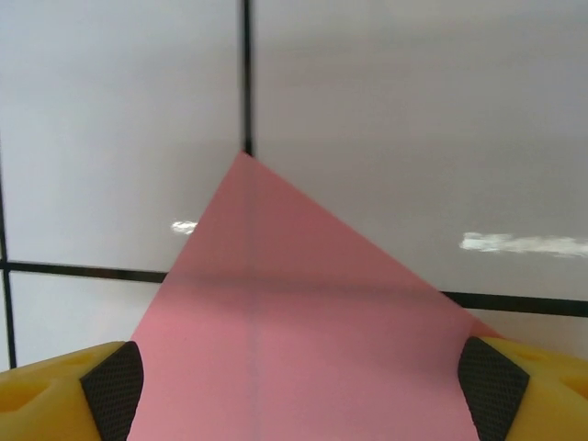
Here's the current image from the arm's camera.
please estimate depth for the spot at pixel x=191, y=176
Estimated at 110 mm.
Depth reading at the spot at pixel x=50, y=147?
That's 124 mm.
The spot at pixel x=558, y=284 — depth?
About 87 mm.
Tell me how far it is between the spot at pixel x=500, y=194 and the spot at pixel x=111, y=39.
Around 122 mm, point to point.
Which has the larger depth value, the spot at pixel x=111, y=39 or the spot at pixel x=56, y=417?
That would be the spot at pixel x=111, y=39.
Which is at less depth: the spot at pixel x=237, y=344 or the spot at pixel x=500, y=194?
The spot at pixel x=500, y=194, I think.
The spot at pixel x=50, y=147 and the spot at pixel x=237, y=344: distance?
They're about 93 mm apart.
